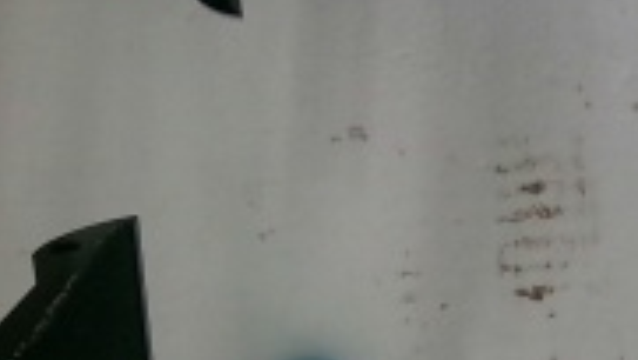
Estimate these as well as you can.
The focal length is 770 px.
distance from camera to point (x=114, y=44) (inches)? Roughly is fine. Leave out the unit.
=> 14
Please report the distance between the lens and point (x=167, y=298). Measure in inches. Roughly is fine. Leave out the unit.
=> 13
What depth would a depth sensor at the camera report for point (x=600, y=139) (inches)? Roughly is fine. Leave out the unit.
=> 13
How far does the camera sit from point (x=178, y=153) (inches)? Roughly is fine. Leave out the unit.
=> 13
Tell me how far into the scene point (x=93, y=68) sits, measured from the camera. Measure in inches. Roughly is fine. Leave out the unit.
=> 14
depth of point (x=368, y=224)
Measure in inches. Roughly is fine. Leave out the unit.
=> 13
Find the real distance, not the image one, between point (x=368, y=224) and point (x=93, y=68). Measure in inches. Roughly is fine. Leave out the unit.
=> 6
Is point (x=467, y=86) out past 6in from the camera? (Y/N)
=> Y.
